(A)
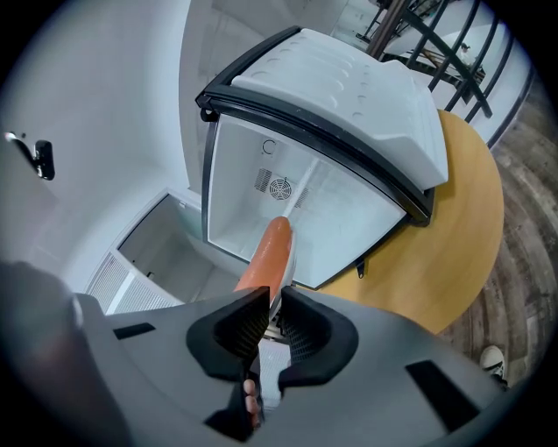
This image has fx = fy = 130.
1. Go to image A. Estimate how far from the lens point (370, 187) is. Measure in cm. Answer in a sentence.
Point (370, 187) sits about 21.7 cm away.
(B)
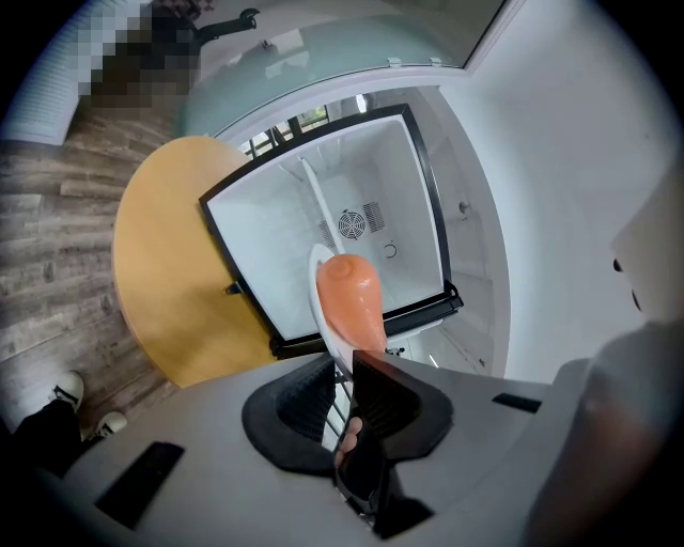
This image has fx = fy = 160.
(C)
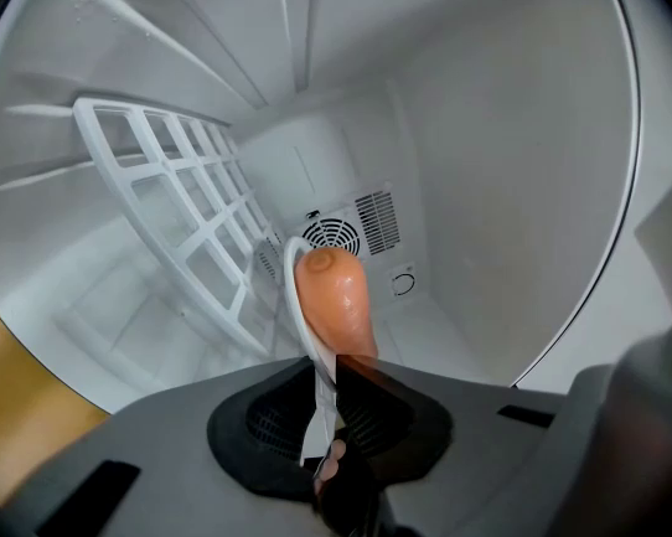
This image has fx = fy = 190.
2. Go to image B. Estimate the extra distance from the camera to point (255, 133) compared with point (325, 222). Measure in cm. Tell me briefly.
Around 37.3 cm deeper.
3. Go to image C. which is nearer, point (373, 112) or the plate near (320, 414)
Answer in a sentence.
Point (373, 112) is closer to the camera.
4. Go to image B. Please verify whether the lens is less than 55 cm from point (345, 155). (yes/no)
yes
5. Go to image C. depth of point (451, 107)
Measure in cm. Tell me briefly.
Looks like 10.2 cm.
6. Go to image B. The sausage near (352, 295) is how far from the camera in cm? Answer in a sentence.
It's 11.0 cm away.
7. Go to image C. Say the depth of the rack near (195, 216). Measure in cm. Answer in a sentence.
It's 7.3 cm away.
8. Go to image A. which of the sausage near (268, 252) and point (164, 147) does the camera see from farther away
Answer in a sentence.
I'd go with point (164, 147).
